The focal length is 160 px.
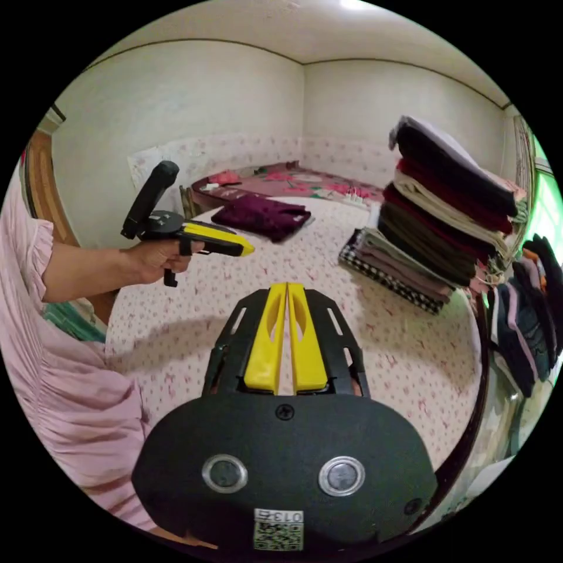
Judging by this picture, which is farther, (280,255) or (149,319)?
(280,255)

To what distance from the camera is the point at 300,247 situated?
0.609 m

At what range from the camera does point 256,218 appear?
66.7 cm

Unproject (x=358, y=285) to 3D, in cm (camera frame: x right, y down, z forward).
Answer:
(23.5, -0.3, 48.2)

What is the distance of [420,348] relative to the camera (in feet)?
1.076

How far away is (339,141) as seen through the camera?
6.915ft

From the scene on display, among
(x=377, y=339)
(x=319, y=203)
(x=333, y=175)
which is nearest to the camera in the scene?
(x=377, y=339)

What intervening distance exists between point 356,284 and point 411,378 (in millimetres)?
309

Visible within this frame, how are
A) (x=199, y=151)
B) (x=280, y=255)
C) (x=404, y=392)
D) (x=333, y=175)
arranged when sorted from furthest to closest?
(x=333, y=175)
(x=199, y=151)
(x=280, y=255)
(x=404, y=392)

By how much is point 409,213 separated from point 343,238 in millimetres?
361

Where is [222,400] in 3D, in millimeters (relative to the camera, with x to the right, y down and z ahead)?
(-21, 40, 47)

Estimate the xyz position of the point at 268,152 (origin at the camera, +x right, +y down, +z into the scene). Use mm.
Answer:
(-235, -2223, 2224)

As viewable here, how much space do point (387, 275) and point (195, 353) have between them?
577 mm

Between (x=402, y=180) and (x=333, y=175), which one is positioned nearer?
(x=402, y=180)

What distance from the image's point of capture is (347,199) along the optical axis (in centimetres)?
126.8

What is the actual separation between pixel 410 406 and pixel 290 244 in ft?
2.067

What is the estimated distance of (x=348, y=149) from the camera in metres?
2.115

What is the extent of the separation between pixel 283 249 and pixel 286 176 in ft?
7.129

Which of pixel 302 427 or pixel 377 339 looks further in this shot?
pixel 377 339

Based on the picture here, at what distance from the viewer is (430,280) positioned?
1.246ft

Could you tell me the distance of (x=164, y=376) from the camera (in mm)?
279

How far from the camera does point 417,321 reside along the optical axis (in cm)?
38.6

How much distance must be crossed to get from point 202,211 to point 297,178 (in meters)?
1.366
